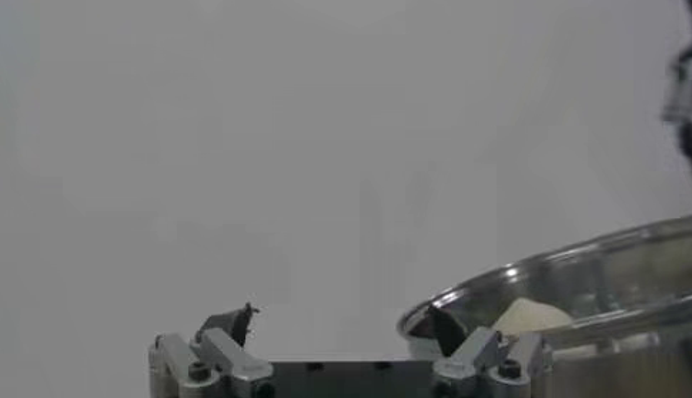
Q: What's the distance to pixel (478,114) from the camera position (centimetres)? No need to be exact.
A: 74 cm.
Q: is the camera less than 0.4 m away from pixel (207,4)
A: No.
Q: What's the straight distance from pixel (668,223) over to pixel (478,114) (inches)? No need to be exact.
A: 14 in.
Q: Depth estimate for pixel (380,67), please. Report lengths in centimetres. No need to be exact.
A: 70 cm.
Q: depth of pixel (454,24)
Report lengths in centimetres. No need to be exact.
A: 74 cm.
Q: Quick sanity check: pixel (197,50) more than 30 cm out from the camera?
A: Yes.
